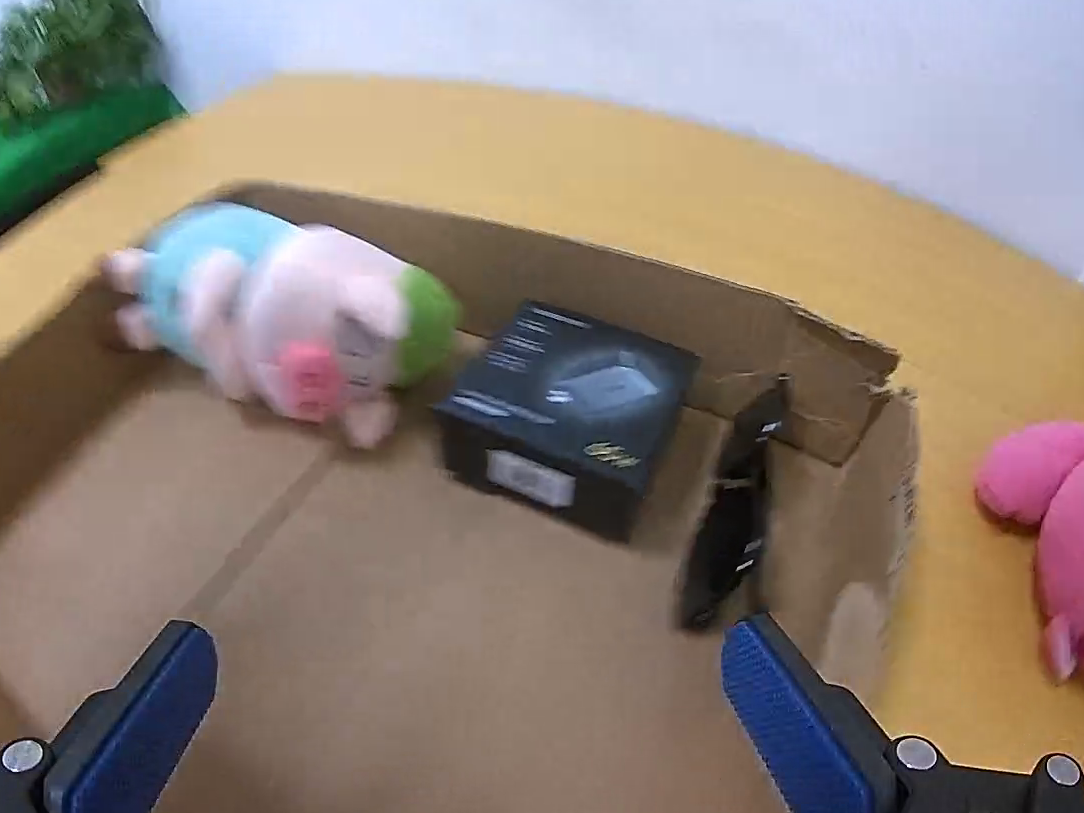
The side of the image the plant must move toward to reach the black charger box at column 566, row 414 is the right.
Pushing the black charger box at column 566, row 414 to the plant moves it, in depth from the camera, farther
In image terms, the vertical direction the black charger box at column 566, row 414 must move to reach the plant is up.
